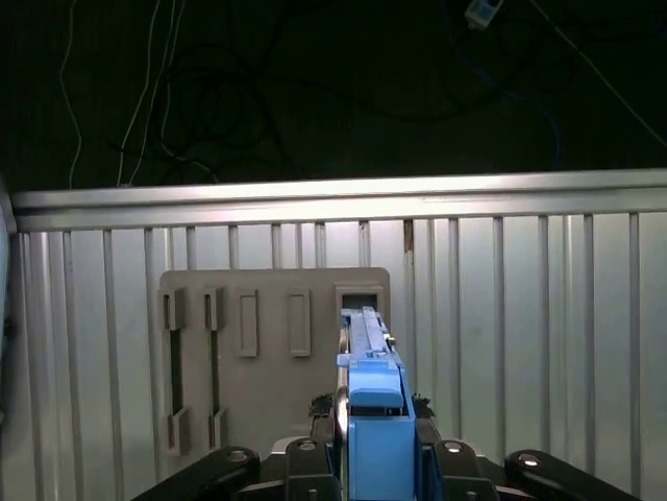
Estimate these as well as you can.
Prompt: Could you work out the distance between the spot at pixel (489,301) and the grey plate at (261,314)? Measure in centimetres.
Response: Around 20.4 cm, point to point.

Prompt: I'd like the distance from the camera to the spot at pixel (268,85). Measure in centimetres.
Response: It's 120.0 cm away.

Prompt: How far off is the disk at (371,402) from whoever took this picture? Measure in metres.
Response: Looks like 0.133 m.

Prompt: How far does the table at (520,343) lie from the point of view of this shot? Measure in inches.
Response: Close to 14.5 in.

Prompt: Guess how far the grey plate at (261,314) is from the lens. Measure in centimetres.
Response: I'd estimate 36.6 cm.

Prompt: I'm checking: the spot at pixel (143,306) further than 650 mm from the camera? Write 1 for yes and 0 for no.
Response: 0

